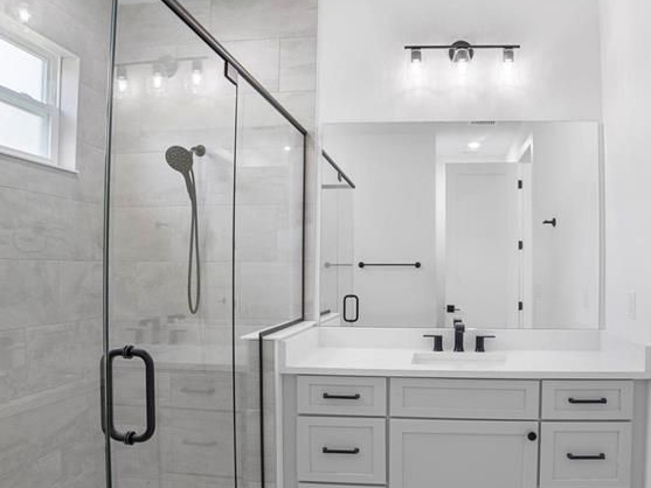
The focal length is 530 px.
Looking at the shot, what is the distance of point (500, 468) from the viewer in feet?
6.77

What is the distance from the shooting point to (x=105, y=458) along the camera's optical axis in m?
1.34

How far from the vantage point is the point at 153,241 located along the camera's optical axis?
147 cm

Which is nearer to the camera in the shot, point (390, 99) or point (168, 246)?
point (168, 246)

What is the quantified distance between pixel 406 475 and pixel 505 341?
2.81 feet

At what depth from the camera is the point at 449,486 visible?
2.11 m

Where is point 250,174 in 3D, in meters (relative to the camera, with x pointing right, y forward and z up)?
(-0.27, 2.07, 0.26)

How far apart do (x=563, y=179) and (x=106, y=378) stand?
2.19 m

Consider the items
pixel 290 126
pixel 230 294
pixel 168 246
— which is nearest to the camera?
pixel 168 246

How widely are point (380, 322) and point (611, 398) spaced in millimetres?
1148

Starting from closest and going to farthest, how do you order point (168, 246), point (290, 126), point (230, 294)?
point (168, 246), point (230, 294), point (290, 126)

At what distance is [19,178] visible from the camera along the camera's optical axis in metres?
2.01

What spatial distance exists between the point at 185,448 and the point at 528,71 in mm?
2265

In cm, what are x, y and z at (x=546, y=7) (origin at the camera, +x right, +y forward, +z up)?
(111, 254, 119)

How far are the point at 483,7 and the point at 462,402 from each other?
193 cm

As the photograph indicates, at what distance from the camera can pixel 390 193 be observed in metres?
2.72

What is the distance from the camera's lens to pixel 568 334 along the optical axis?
2.50 m

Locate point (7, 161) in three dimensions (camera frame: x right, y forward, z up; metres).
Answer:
(-1.05, 1.98, 0.28)

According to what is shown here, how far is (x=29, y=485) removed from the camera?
1.80 m

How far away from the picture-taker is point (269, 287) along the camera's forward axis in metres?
2.27

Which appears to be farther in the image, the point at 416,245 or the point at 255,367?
the point at 416,245

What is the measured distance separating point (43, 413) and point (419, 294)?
162 cm

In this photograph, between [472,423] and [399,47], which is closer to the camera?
[472,423]
